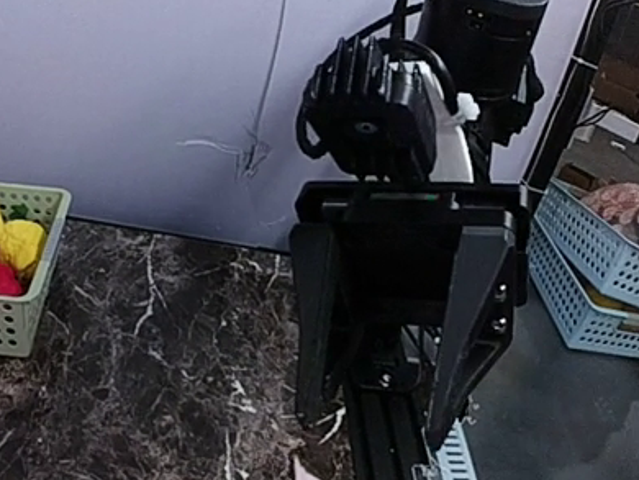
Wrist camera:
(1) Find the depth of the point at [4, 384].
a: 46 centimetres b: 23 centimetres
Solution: a
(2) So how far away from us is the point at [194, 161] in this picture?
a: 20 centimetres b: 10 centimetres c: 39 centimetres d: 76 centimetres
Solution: d
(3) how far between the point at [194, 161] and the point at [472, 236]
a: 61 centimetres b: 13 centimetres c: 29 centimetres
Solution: a
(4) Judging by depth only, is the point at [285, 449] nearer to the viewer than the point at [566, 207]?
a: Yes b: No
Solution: a
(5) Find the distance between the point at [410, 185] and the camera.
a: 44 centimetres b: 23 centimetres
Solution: b
